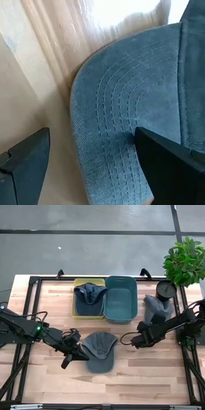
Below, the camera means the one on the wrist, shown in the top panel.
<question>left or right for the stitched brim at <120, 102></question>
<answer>right</answer>
